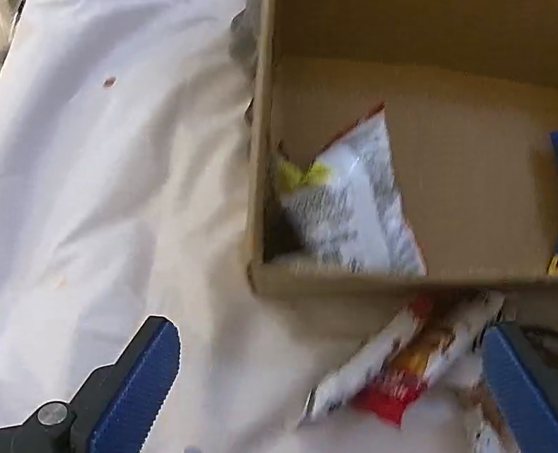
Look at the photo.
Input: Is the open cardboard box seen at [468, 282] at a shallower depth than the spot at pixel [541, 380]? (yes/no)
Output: no
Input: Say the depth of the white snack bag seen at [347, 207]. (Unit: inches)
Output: 8.1 inches
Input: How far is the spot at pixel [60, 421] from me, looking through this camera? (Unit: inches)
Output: 2.8 inches
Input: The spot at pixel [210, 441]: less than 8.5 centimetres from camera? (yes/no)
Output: no
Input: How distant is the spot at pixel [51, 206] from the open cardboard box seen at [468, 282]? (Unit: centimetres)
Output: 26.5 centimetres
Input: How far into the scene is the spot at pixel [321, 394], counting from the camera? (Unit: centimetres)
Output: 18.7 centimetres
